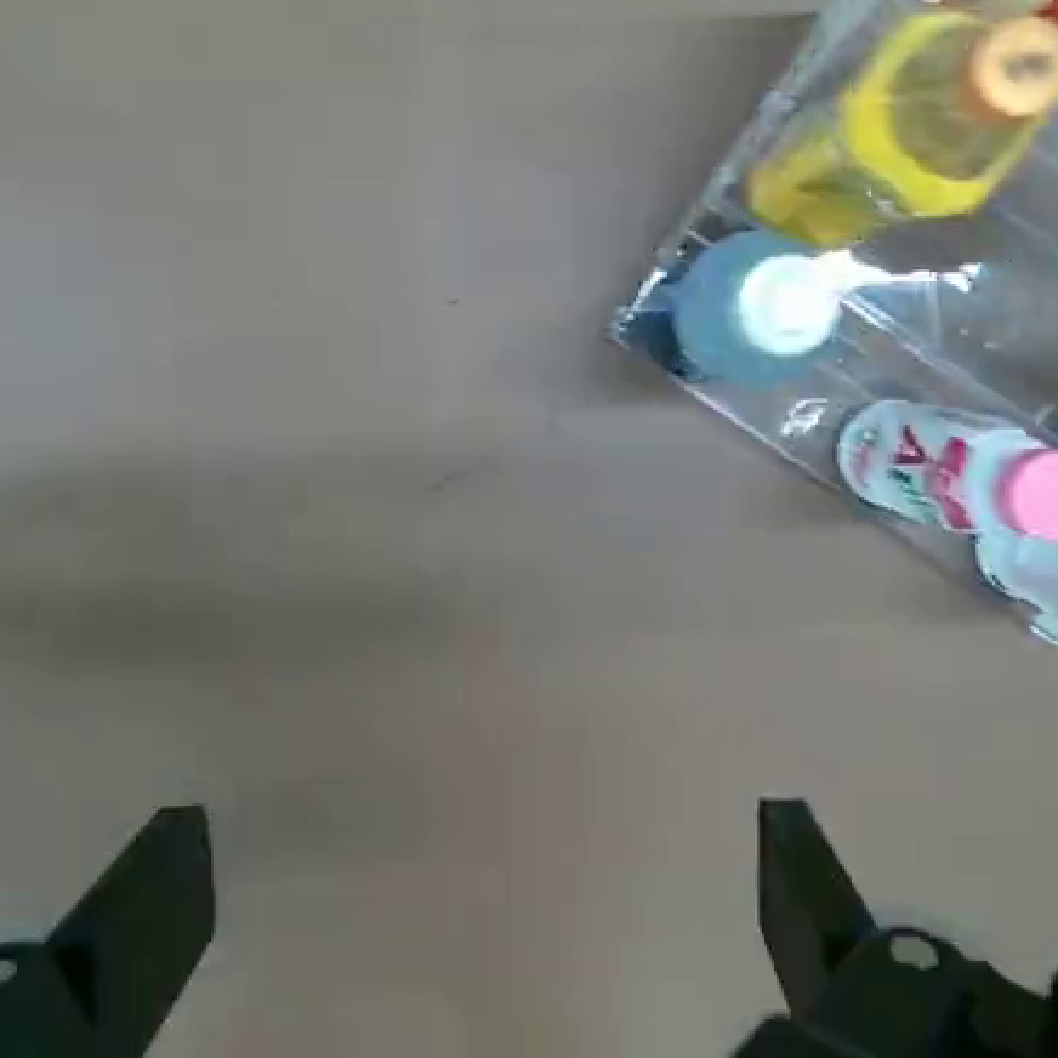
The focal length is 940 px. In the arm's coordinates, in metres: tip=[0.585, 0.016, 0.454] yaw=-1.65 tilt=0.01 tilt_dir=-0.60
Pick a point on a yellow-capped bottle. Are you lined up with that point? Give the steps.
Yellow-capped bottle: pixel (947, 105)
Going straight down, the gripper lands at: (531, 488)
Error right in the picture ≈ 0.134 m
Error up in the picture ≈ 0.154 m
Picture right, in the arm's axes = (cos(yaw), sin(yaw)) = (cos(-1.65), sin(-1.65)) = (-0.079, -0.997)
Picture up, in the arm's axes = (-sin(yaw), cos(yaw)) = (0.997, -0.079)
Move = error right × picture right + error up × picture up = 0.134 × (-0.079, -0.997) + 0.154 × (0.997, -0.079) = (0.143, -0.146) m
Target = tip + move = (0.585, 0.016) + (0.143, -0.146) = (0.728, -0.130) m
Distance to move = √(0.143² + (-0.146)²) = 0.204 m
Lined up (within 0.02 m)? 0.204 ≥ 0.02, so no
